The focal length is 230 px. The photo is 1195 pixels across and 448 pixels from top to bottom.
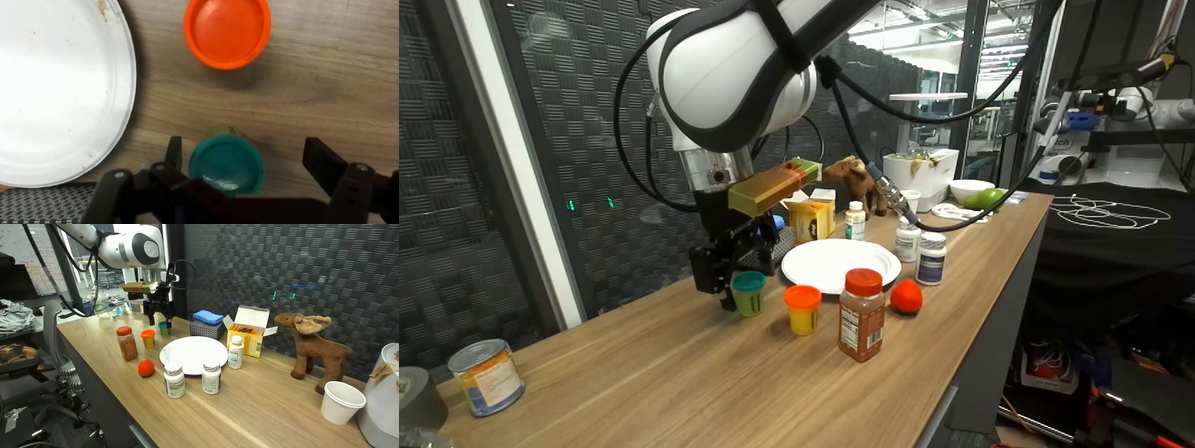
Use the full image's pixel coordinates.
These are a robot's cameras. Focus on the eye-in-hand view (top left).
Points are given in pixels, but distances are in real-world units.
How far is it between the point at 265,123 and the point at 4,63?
0.784 feet

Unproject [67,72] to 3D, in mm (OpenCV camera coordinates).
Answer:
(-118, -36, 202)

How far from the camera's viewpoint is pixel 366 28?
17.4cm

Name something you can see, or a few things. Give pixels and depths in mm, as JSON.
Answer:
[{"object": "white plate", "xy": [62, 102], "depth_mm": 209}, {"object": "green tub", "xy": [227, 165], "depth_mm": 156}]

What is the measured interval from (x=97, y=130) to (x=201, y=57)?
0.12 meters

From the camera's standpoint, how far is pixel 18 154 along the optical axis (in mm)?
219

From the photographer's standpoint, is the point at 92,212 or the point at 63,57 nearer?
the point at 92,212

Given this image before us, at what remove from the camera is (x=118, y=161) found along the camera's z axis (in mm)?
219

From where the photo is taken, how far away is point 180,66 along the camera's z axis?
19.4cm

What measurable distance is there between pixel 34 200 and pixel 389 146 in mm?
302

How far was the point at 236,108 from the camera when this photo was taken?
7.76 inches

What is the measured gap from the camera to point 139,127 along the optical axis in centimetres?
21.0

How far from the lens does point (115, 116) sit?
0.624 feet

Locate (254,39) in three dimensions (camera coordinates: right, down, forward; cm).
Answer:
(3.2, -4.4, 13.5)

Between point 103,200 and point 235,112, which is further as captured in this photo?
point 235,112

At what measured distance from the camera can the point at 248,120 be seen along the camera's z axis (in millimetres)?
198

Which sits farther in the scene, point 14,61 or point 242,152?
point 14,61
